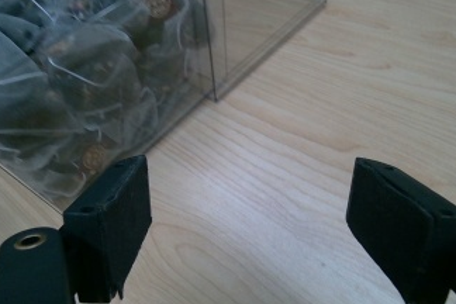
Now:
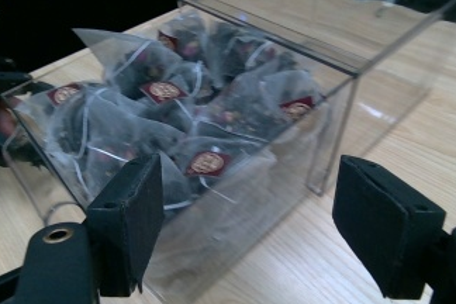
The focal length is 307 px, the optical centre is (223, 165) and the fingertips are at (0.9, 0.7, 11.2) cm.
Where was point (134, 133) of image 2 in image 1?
out of view
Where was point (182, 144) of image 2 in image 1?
[37, 38]
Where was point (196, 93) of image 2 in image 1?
out of view
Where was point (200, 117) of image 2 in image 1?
[57, 10]
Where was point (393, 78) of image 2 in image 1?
out of view
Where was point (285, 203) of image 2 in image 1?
[177, 109]
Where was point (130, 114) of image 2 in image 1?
out of view
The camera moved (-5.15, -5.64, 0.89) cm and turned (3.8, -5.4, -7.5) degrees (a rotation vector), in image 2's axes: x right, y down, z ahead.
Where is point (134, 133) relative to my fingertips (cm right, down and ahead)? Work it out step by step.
Match in image 1: out of view, so can't triangulate
Depth ≈ 16.1 cm
Right of the camera = (x − centre x) × depth / focal length = (134 − 223) × 16.1 / 307 = -4.7 cm
Down from the camera = (y − centre y) × depth / focal length = (133 − 165) × 16.1 / 307 = -1.7 cm
Offset = (right, down, depth) − fingertips = (-4.7, -1.7, 16.1) − (0.9, 0.7, 11.2) = (-5.6, -2.4, 4.9) cm
Is that point where the fingertips would close? no
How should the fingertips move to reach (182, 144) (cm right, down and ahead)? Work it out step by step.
Match in image 1: (37, 38)
Lens distortion: small
Corrected for the turn = (37, 38) rotated by (-3.8, 5.4, 7.5) degrees = (94, 47)
Parallax in y = 47 − 144 = -97 px
Pixels from centre = 47 − 165 = -118 px
Depth = (focal length × move down − pixels from centre × move ahead) / parallax = (307 × (-5.64) − (-118) × 0.89) / (-97) = (-1731.48 − (-105.02)) / (-97) = -1626.46 / (-97) = 16.8 cm
Right of the camera = (x − centre x) × depth / focal length = (182 − 223) × 16.8 / 307 = -2.2 cm
Down from the camera = (y − centre y) × depth / focal length = (144 − 165) × 16.8 / 307 = -1.1 cm
Offset = (right, down, depth) − fingertips = (-2.2, -1.1, 16.8) − (0.9, 0.7, 11.2) = (-3.1, -1.8, 5.6) cm
Is that point where the fingertips would close? no
